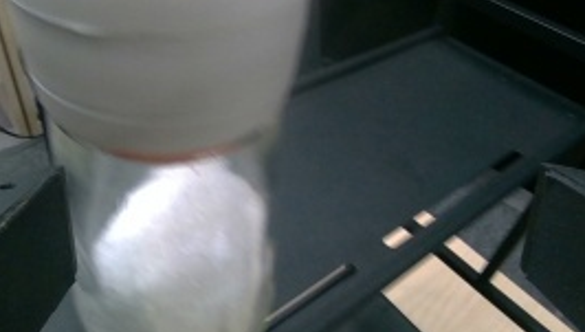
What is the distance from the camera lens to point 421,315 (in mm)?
519

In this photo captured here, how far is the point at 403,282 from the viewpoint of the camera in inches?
21.49

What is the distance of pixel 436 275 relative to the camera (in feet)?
1.834

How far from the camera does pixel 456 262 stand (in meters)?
0.563

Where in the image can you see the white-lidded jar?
(163, 128)

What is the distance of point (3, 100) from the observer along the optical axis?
135.2 centimetres

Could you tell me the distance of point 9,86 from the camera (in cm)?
130.4
